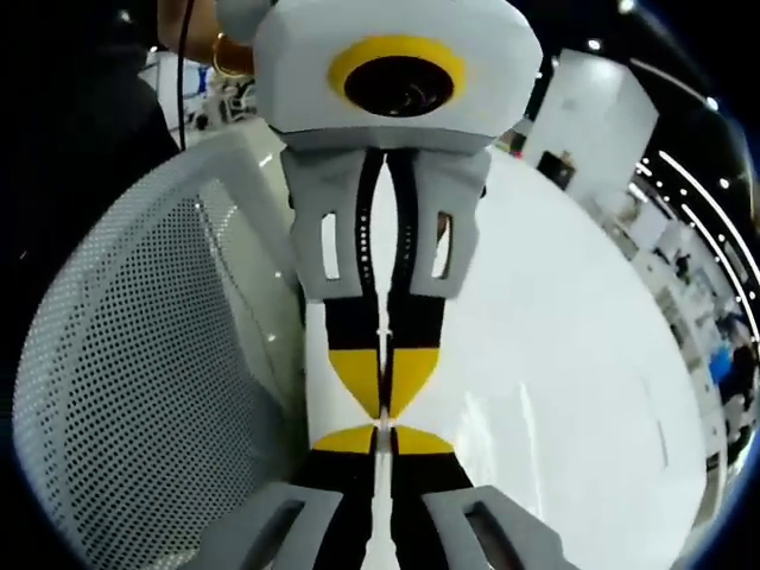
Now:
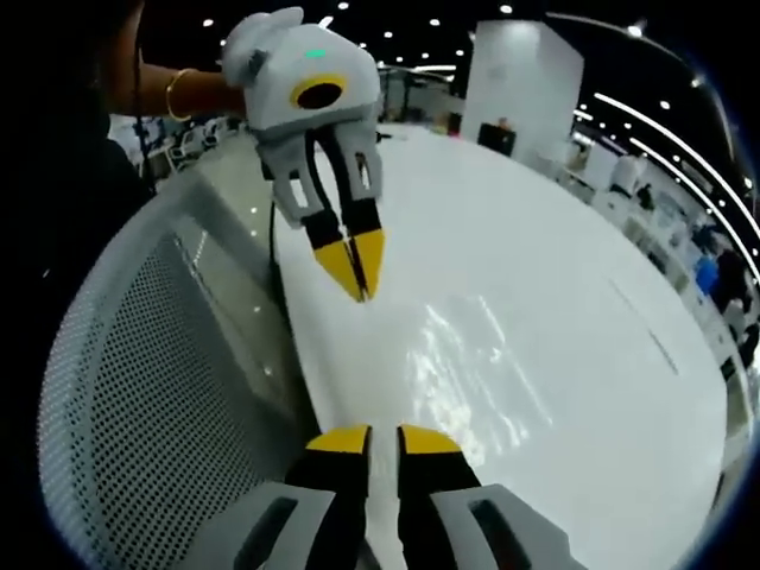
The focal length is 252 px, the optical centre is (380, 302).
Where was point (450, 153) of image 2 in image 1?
[512, 180]
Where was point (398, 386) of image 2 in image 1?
hidden
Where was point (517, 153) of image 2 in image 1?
[572, 190]
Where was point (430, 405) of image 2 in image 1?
hidden
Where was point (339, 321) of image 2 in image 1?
hidden
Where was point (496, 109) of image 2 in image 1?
[562, 141]
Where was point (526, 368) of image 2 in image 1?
[534, 439]
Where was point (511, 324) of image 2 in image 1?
[533, 387]
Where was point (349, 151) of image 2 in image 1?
moved
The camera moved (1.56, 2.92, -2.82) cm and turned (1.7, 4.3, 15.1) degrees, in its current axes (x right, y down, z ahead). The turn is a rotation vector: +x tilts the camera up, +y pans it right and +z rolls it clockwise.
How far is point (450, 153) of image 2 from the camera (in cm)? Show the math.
Match in image 1: (512, 180)
Lens distortion: too large to triangulate
Depth by eye ≈ 84.3 cm
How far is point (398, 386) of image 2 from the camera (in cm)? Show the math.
Match in image 1: hidden, so can't triangulate
Depth by eye ≈ 20.5 cm
